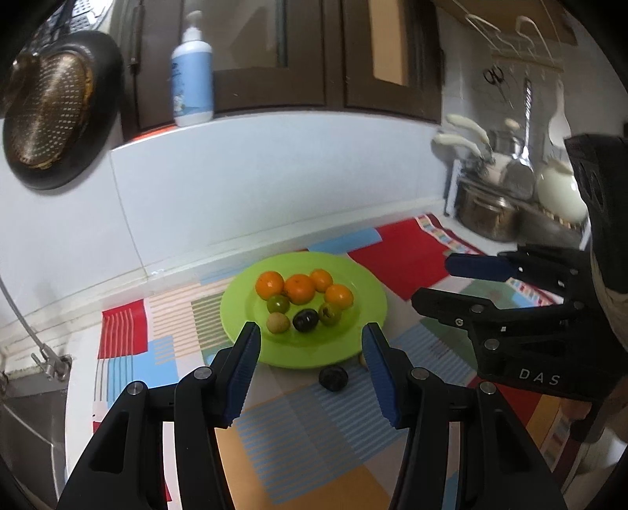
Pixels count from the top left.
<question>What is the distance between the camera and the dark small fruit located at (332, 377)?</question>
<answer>213 millimetres</answer>
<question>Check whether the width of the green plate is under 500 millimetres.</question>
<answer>Yes</answer>
